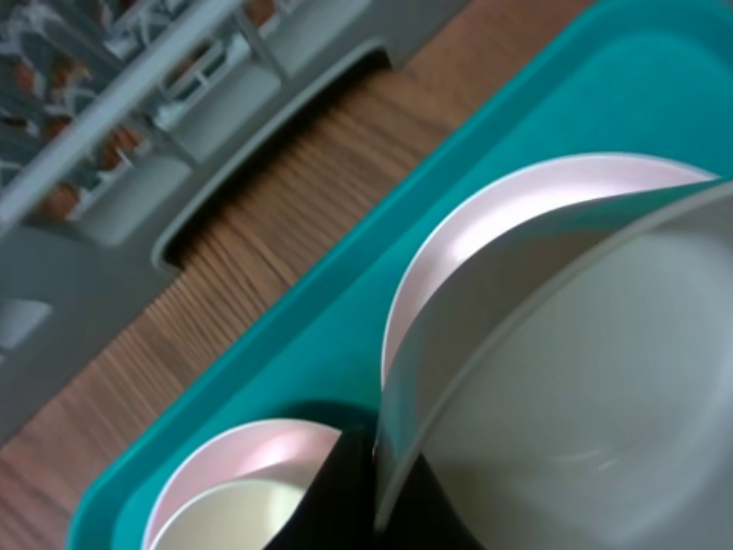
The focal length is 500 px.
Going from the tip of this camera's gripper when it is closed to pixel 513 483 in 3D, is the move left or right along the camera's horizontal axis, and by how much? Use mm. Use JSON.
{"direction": "right", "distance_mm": 38}

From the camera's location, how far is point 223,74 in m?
0.20

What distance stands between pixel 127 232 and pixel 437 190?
0.14 m

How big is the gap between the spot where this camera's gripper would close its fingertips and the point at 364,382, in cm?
14.5

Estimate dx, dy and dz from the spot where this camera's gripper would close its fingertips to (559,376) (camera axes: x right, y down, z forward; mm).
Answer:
(48, -8, 31)

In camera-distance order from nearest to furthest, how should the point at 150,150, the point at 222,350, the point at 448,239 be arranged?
the point at 150,150 < the point at 448,239 < the point at 222,350

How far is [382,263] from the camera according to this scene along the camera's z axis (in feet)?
0.80

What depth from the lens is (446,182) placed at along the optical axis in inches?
9.37

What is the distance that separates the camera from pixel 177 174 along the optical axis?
0.21 metres

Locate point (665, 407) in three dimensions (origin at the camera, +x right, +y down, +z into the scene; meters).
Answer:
(0.080, 0.035, 0.131)

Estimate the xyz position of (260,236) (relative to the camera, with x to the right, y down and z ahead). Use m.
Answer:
(-0.055, -0.020, 0.258)

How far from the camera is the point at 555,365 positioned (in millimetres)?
125

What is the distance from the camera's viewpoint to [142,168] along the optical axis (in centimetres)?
20.1

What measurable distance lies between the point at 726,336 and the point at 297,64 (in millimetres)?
178

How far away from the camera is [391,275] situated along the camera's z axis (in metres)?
0.24

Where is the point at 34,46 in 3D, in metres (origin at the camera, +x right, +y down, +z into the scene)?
(-0.180, -0.124, 0.268)

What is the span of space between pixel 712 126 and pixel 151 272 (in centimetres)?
27.5

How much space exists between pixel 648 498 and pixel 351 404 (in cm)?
13.5

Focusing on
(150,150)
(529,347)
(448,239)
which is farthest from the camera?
(448,239)

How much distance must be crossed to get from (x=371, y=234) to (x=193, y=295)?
102 millimetres

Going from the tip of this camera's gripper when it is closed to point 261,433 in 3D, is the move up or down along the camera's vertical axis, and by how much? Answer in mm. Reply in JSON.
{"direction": "down", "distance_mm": 27}

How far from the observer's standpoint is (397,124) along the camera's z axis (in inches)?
9.92

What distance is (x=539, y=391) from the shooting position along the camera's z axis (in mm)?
126

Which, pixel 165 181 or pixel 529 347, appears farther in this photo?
pixel 165 181

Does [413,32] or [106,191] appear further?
[413,32]

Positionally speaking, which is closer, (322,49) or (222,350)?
(322,49)

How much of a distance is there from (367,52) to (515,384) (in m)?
0.17
